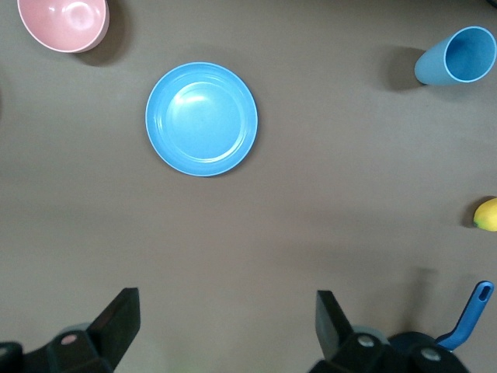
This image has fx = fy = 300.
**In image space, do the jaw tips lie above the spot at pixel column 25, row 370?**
yes

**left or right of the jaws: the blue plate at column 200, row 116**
left

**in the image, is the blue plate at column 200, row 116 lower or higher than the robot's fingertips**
higher

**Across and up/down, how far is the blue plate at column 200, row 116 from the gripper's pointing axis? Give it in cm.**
left: 7.6; up: 14.3

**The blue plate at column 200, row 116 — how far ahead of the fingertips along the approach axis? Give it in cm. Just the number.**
40.6

